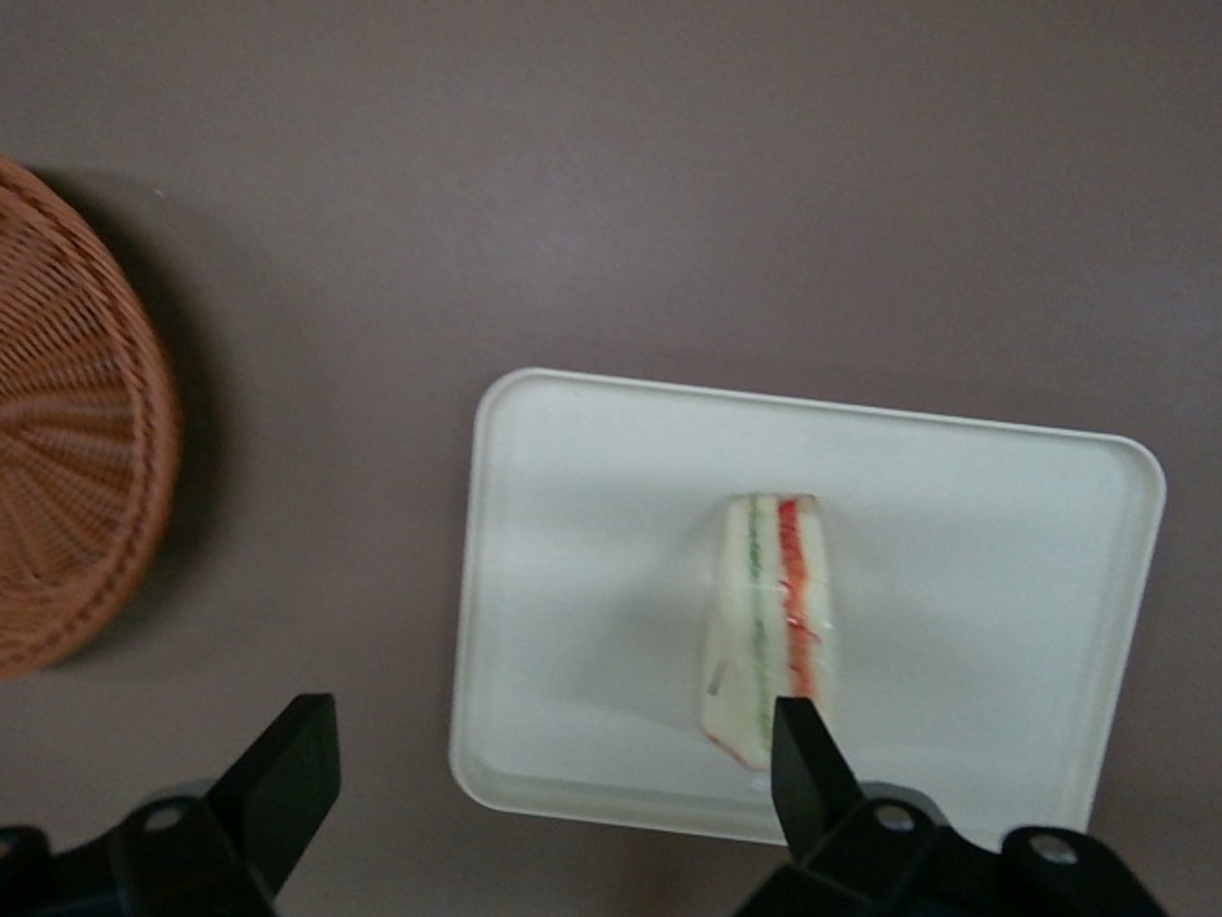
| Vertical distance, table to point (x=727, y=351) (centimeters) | 0.0 |
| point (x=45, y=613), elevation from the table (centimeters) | 3.8 |
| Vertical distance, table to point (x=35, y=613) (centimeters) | 3.4 |
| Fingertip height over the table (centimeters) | 26.0 |
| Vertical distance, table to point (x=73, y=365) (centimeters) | 1.6 |
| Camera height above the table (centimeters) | 41.3 |
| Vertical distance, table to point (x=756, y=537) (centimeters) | 1.9 |
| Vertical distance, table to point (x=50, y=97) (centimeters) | 0.0 |
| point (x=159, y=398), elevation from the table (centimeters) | 6.0 |
